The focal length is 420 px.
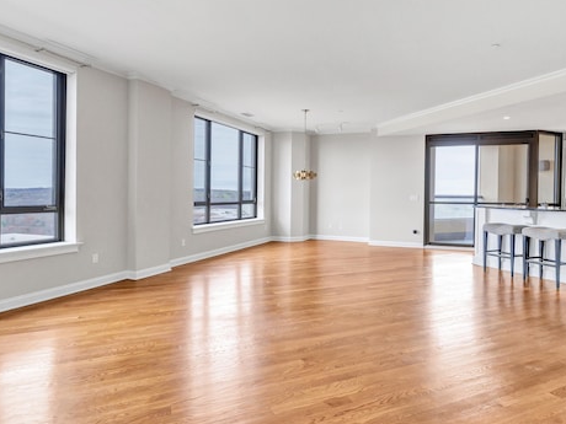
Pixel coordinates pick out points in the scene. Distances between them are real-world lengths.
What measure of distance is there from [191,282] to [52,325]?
2.01 m

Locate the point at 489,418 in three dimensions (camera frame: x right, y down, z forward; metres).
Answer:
(1.14, 1.14, 2.21)

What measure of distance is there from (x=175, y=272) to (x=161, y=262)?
25 centimetres

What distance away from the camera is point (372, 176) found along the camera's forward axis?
9.84 metres

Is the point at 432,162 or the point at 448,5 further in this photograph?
the point at 432,162

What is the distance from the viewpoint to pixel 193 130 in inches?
298

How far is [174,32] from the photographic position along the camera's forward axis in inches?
169

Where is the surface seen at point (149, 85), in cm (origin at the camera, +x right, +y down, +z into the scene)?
(-188, -180, 620)

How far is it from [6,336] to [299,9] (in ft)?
12.3

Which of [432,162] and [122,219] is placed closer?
[122,219]

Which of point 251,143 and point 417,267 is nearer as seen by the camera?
point 417,267

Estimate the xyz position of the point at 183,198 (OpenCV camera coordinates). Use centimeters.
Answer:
(-166, -23, 737)

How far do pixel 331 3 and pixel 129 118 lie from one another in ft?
12.0

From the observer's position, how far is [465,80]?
5.52 m

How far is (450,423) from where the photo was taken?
2.18 metres

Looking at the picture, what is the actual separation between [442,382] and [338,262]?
480cm

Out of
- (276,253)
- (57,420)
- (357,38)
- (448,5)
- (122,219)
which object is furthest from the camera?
(276,253)

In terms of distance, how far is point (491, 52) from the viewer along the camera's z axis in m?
4.38

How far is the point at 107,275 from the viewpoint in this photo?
19.2 feet

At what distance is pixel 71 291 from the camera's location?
5312 millimetres

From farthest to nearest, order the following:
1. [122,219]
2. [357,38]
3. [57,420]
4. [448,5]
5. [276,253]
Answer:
[276,253]
[122,219]
[357,38]
[448,5]
[57,420]

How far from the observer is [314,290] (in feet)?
17.5

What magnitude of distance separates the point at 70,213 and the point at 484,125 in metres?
7.06
